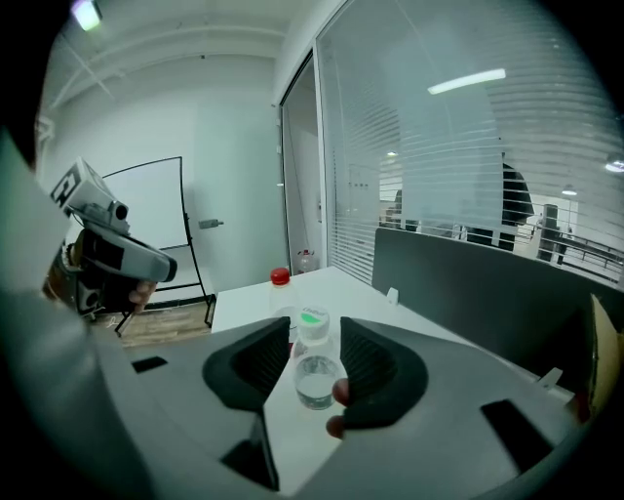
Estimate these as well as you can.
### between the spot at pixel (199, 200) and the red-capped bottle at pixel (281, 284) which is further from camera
The spot at pixel (199, 200)

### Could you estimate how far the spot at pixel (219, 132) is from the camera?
1116mm

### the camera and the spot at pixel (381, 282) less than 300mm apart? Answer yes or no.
No

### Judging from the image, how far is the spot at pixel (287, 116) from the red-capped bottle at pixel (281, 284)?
2122mm

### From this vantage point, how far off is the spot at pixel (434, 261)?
329mm

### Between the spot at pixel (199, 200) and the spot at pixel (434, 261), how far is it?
1731mm

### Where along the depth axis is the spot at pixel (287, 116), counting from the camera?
1487mm

